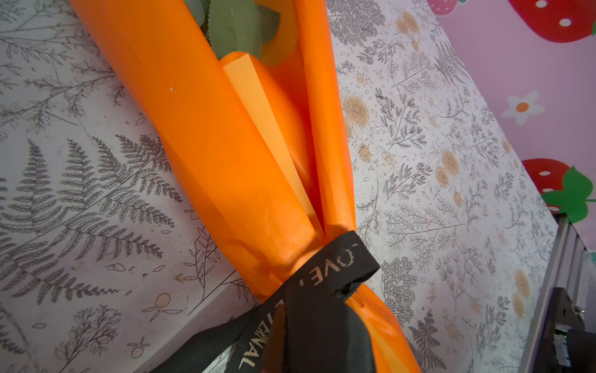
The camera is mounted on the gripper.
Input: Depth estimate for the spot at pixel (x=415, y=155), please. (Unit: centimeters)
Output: Its depth is about 28.9 cm.
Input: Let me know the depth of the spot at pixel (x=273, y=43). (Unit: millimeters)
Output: Depth: 199 mm.
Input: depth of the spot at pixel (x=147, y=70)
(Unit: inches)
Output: I'd estimate 4.8 in.
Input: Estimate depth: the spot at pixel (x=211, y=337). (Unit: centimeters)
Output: Depth: 7.3 cm.
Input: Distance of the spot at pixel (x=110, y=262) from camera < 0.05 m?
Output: nope
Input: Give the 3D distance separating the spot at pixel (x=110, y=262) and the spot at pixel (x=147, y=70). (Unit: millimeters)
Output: 111 mm or so.
